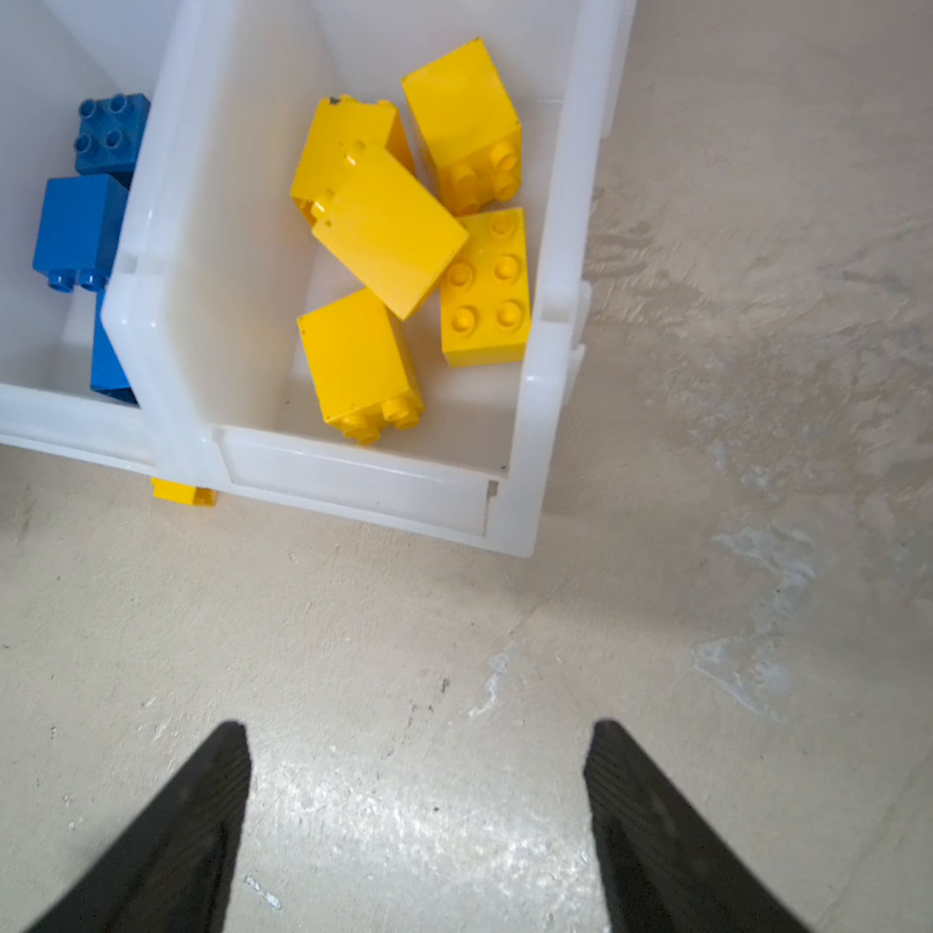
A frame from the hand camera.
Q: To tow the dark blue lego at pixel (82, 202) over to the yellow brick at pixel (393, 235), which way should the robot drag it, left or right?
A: right
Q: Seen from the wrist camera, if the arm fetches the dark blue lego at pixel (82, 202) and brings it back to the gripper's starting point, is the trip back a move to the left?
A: no
